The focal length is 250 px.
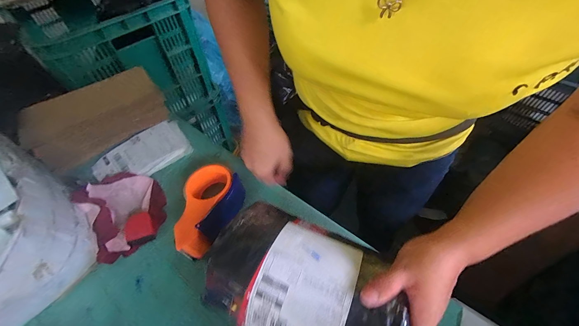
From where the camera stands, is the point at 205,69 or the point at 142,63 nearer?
the point at 142,63

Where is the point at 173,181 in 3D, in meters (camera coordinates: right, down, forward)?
(-0.234, 0.037, 0.505)

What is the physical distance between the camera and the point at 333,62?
0.704 ft

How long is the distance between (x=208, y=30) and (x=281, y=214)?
633mm

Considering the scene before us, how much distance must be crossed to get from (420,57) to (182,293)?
435 mm

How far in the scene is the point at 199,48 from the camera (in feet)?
2.384

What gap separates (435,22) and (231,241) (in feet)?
0.918

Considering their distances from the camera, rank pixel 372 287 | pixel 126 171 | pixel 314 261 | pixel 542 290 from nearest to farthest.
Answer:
pixel 372 287 → pixel 314 261 → pixel 126 171 → pixel 542 290

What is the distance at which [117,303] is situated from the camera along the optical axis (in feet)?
1.264

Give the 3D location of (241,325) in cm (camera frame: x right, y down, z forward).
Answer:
(-5.5, 18.5, 28.6)

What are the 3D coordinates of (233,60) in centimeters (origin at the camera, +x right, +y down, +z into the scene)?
(-7.4, -13.7, 33.3)

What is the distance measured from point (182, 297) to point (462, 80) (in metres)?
0.443

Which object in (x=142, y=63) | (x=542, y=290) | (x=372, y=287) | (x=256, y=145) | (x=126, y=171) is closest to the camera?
(x=372, y=287)

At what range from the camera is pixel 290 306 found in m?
0.257

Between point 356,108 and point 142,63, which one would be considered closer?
point 356,108

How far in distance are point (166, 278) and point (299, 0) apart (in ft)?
1.406

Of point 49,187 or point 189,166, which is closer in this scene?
point 49,187

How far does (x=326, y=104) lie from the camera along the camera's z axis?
0.322 meters

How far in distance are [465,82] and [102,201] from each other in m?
0.531

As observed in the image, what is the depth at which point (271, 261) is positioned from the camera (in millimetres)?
279

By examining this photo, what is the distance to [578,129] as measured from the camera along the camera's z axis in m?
0.256

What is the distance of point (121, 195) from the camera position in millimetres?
487

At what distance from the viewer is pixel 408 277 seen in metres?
0.250
